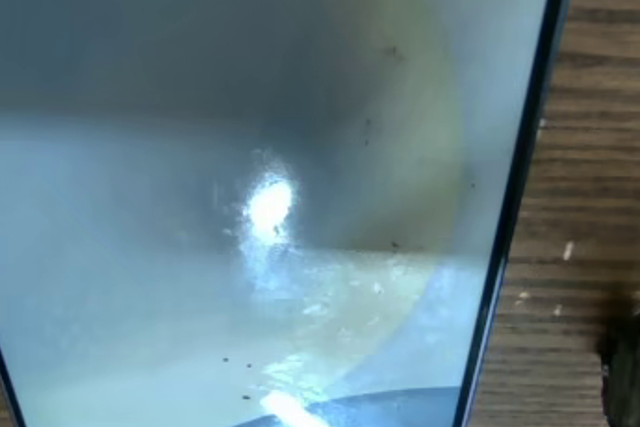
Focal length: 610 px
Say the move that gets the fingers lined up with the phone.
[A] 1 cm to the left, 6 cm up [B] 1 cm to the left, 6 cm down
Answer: [A] 1 cm to the left, 6 cm up
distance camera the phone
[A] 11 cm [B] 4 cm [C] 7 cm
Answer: [C] 7 cm
